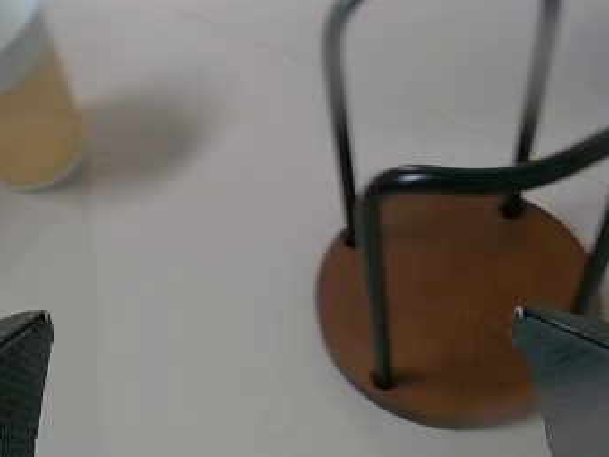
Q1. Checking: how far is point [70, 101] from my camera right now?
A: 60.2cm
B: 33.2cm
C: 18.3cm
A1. B

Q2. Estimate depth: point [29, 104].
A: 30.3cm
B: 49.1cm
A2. A

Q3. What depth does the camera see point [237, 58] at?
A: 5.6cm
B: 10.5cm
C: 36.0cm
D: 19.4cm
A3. C

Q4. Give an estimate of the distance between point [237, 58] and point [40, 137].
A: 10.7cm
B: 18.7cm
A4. A

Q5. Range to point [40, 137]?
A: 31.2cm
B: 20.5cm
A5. A

